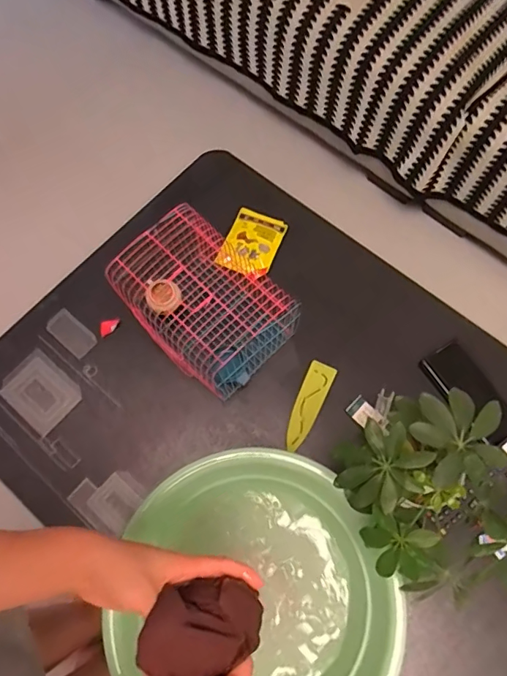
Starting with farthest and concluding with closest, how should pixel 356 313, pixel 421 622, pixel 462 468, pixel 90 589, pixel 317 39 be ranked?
pixel 317 39, pixel 356 313, pixel 421 622, pixel 462 468, pixel 90 589

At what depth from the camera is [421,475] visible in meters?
0.511

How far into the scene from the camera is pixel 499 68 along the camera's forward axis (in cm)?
109.6

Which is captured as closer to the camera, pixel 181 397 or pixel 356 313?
pixel 181 397

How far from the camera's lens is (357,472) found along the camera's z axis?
512 mm

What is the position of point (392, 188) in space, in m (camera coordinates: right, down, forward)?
(0.394, -0.423, 1.365)

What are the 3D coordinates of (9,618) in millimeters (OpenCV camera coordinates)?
(-333, 383, 653)

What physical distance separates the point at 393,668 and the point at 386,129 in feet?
3.663

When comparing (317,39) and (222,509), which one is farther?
(317,39)

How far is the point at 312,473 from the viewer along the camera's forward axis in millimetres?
612

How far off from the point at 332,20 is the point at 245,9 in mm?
242

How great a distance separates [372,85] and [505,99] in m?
0.291

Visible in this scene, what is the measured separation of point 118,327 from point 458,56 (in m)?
0.951

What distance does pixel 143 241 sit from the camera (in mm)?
664

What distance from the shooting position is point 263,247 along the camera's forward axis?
2.854 ft

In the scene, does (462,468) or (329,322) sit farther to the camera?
(329,322)

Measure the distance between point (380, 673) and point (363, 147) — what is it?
1150 mm

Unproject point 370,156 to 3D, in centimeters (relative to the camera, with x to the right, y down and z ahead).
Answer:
(31.3, -48.7, 128.7)

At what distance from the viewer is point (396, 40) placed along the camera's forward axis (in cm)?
111.1

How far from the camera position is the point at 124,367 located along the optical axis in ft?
2.616

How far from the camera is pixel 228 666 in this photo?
1.386ft

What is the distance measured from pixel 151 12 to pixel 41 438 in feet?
4.453

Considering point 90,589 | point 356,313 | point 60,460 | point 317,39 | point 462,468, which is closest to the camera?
point 90,589
